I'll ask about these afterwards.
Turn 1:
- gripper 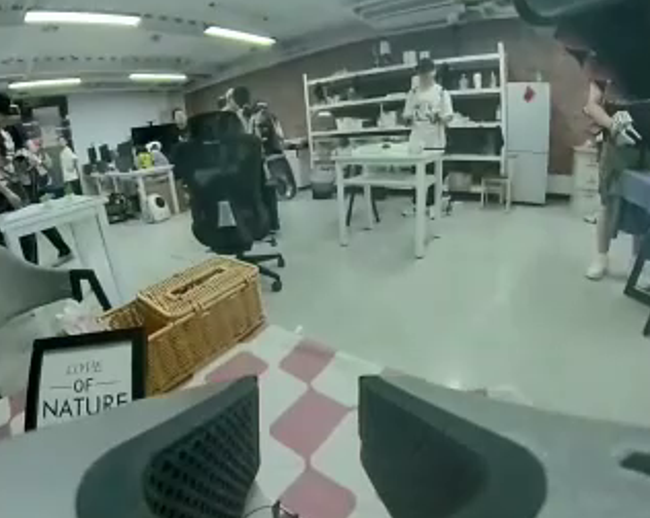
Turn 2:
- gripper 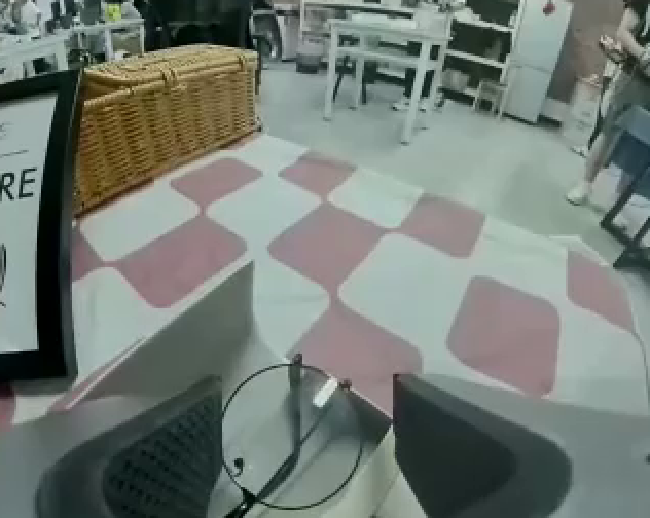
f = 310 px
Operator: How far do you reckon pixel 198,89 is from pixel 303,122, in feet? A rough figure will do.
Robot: 7 feet
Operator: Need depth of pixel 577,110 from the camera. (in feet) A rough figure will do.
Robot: 9 feet
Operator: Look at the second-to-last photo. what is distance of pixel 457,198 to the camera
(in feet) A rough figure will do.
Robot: 13 feet
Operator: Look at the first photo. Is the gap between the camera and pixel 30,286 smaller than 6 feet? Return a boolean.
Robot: True
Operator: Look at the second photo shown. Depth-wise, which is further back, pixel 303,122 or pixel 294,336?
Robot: Pixel 303,122
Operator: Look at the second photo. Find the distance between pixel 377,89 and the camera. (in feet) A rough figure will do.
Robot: 11 feet
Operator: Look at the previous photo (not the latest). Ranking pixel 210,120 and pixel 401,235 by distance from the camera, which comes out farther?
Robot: Pixel 401,235
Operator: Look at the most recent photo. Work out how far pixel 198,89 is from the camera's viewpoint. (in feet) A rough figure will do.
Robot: 1 foot
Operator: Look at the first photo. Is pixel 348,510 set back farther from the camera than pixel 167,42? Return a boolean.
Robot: False
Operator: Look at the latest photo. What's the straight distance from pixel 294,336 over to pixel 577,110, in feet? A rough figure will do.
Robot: 14 feet
